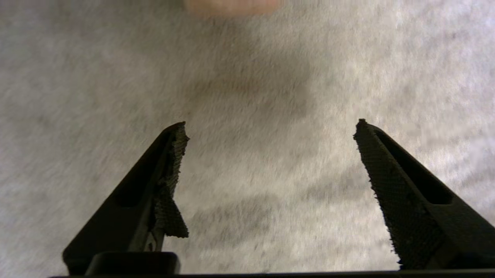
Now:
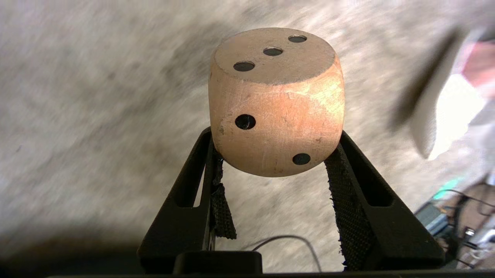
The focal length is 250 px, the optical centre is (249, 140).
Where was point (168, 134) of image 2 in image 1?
out of view
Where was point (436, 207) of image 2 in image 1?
out of view
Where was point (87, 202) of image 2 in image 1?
out of view
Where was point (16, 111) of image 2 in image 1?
out of view
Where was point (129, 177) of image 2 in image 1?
out of view
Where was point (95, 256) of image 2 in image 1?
out of view
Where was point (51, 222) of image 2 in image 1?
out of view
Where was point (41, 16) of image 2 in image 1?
[8, 194]
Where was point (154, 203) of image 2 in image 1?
out of view
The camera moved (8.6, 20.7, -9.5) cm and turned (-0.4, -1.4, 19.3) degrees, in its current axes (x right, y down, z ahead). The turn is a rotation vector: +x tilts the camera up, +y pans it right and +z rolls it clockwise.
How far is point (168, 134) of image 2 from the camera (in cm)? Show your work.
Same point in image 1: out of view, so can't triangulate
Estimated depth ≈ 36.5 cm
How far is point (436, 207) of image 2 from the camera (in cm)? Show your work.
Same point in image 1: out of view, so can't triangulate
Estimated depth ≈ 79.2 cm
